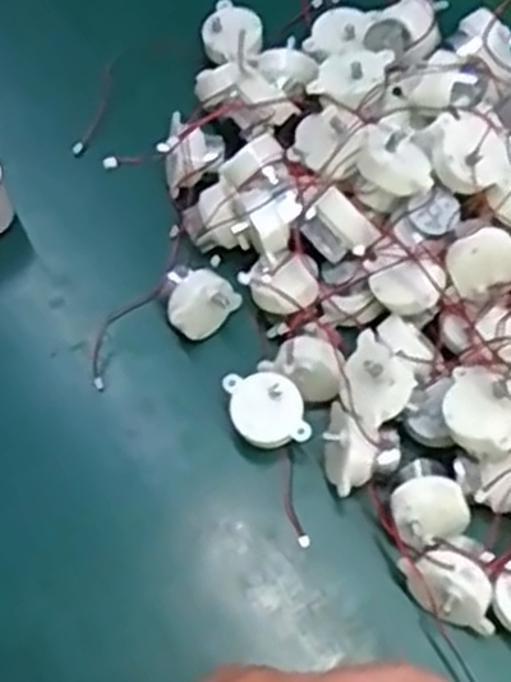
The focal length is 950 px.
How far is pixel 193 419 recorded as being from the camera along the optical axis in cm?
45.3

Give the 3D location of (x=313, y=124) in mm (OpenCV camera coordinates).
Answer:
(29, -110, 487)

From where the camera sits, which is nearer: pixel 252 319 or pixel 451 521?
pixel 451 521

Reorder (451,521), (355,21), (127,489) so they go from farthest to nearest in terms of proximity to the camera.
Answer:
(355,21), (127,489), (451,521)

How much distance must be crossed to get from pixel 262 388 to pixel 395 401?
6.0cm

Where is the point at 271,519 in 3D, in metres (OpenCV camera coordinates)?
(0.007, 0.081, 0.435)

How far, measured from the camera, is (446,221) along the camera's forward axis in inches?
17.58

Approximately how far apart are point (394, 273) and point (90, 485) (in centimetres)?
17.6

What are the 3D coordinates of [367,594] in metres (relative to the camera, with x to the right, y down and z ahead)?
(0.049, 0.111, 0.425)

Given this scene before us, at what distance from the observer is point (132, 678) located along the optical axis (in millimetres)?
421

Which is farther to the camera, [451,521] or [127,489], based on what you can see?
[127,489]

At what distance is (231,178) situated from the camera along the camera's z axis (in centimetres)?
47.9

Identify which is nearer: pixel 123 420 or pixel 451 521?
pixel 451 521

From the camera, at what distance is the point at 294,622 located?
0.417m

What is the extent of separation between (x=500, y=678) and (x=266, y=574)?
0.106m

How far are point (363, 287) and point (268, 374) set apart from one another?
6.3 centimetres

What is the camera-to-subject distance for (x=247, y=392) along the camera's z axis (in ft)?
1.421

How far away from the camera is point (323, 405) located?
1.479 feet

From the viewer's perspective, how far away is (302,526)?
0.431 metres

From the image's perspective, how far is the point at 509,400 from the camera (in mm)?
400

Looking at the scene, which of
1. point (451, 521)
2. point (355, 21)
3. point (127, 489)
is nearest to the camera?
point (451, 521)

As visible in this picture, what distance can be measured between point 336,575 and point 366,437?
63 millimetres

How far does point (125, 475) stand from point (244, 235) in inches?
5.09
